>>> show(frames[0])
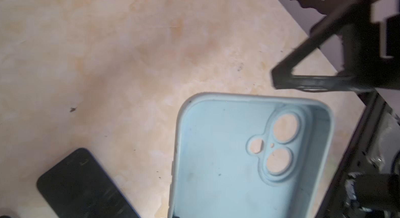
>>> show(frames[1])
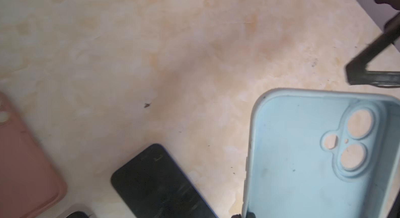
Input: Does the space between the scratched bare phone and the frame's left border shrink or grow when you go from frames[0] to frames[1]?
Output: grow
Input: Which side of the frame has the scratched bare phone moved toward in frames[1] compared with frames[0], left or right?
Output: right
